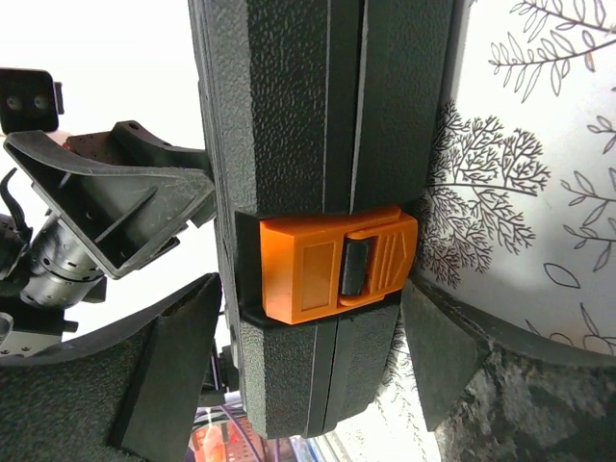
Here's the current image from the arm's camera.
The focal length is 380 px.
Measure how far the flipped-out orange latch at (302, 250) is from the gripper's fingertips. about 3.7 centimeters
